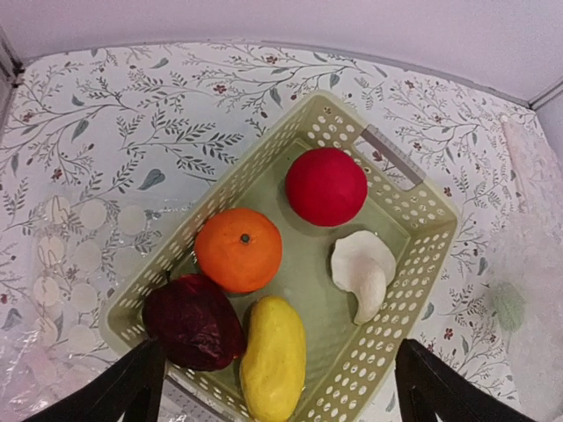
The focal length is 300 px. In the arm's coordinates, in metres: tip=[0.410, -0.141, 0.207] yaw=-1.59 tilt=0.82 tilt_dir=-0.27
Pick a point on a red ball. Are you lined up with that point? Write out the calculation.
Red ball: pixel (325, 182)
Going straight down, the gripper lands at: (234, 330)
Gap right in the image ~ 0.074 m
Gap up in the image ~ 0.127 m
Image right, in the arm's axes = (cos(yaw), sin(yaw)) = (cos(-1.59), sin(-1.59)) = (-0.019, -1.000)
Image up, in the arm's axes = (-sin(yaw), cos(yaw)) = (1.000, -0.019)
Move = gap right * image right + gap up * image up = 0.074 * (-0.019, -1.000) + 0.127 * (1.000, -0.019) = (0.126, -0.076) m
New position = tip + move = (0.410, -0.141) + (0.126, -0.076) = (0.536, -0.217) m
Length of the move = sqrt(0.126**2 + (-0.076)**2) = 0.147 m
Lined up (within 0.02 m)? 0.147 >= 0.02, so no
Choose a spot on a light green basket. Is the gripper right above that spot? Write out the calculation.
Light green basket: pixel (350, 358)
Going straight down, the gripper lands at: (234, 330)
Gap right in the image ~ 0.119 m
Gap up in the image ~ -0.035 m
Image right, in the arm's axes = (cos(yaw), sin(yaw)) = (cos(-1.59), sin(-1.59)) = (-0.019, -1.000)
Image up, in the arm's axes = (-sin(yaw), cos(yaw)) = (1.000, -0.019)
Move = gap right * image right + gap up * image up = 0.119 * (-0.019, -1.000) + (-0.035) * (1.000, -0.019) = (-0.037, -0.118) m
New position = tip + move = (0.410, -0.141) + (-0.037, -0.118) = (0.373, -0.259) m
Length of the move = sqrt((-0.037)**2 + (-0.118)**2) = 0.124 m
Lined up (within 0.02 m)? 0.124 >= 0.02, so no
